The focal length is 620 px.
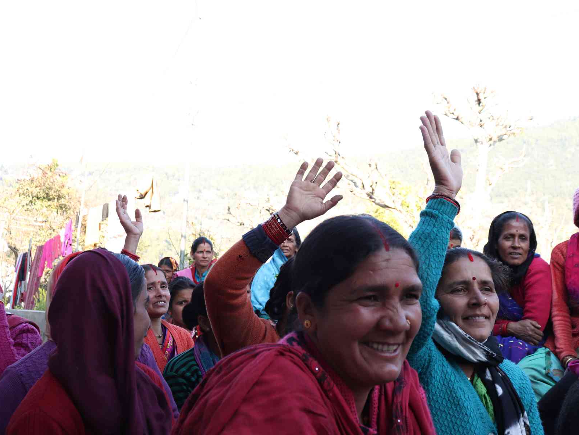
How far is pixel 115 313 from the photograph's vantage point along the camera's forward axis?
7.53ft

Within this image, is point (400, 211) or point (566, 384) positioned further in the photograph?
point (400, 211)

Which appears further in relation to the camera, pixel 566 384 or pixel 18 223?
pixel 18 223

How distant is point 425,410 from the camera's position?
1853mm

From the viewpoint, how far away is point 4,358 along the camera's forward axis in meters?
3.25

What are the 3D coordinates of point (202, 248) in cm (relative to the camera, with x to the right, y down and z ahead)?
(-109, 39, 786)

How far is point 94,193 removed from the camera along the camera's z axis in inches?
2204

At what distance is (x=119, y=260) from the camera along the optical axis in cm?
252

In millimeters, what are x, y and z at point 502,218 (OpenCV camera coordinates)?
(1544, 7, 4500)

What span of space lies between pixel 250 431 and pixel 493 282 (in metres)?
1.68

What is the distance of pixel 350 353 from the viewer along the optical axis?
1.64 metres

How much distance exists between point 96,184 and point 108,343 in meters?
76.0

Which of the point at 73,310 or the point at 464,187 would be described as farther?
the point at 464,187

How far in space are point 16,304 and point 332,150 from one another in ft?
38.1

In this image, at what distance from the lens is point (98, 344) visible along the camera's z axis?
7.39 feet

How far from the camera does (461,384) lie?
7.77ft

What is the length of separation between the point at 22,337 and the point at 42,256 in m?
21.6

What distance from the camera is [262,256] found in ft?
7.80

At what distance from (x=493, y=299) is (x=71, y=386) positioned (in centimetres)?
173

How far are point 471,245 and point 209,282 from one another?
431 inches

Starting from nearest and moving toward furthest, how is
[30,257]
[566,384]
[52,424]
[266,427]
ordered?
1. [266,427]
2. [52,424]
3. [566,384]
4. [30,257]

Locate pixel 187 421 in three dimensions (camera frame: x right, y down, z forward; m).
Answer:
(-0.26, 0.51, 1.58)

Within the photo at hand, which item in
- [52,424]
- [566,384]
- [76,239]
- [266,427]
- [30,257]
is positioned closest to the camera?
[266,427]
